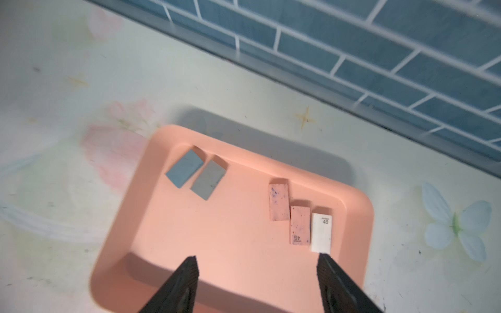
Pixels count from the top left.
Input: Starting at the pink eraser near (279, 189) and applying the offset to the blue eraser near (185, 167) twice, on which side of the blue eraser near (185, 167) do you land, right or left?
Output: left
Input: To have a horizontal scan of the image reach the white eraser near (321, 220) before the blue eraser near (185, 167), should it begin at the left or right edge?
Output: right
